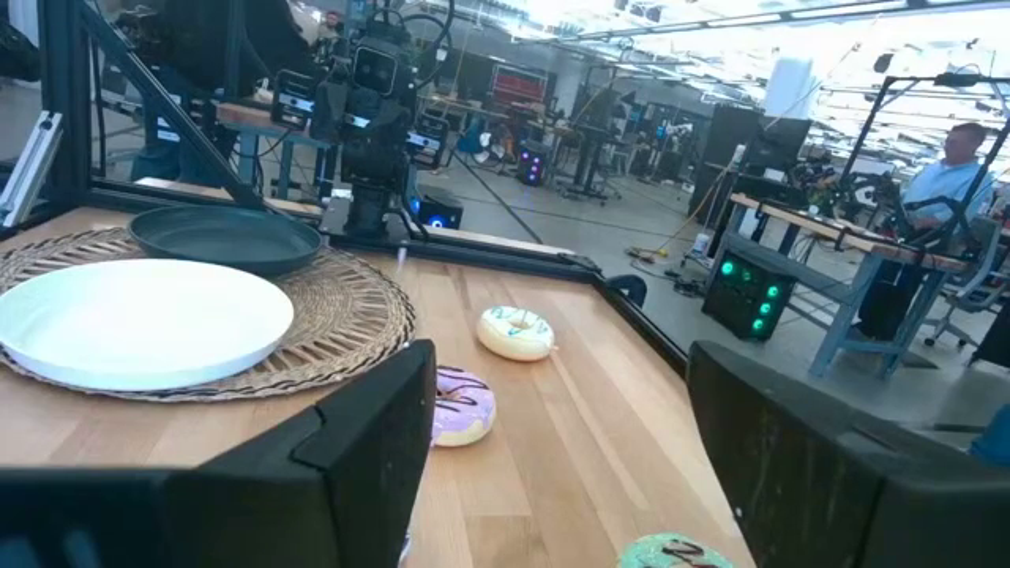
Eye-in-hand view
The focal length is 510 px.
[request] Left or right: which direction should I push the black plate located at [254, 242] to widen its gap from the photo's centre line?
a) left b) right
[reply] a)
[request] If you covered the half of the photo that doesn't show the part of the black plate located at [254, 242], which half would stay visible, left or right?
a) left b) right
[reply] a)
